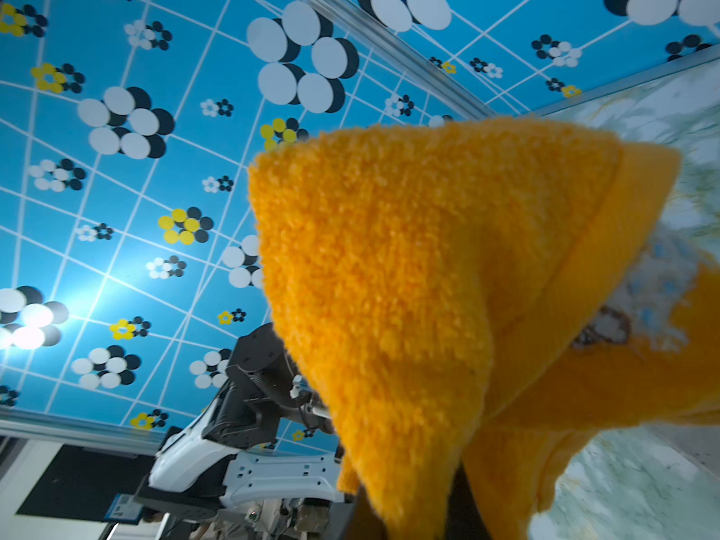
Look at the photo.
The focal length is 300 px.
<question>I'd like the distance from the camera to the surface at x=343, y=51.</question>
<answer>Somewhere near 68.8 cm.</answer>
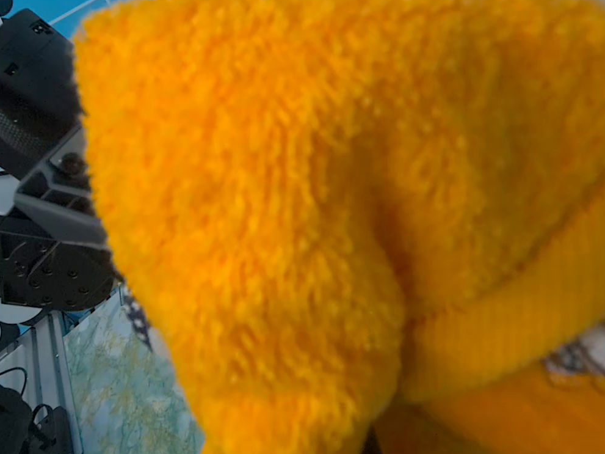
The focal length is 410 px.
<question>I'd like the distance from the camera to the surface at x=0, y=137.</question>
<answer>Somewhere near 19.8 cm.</answer>
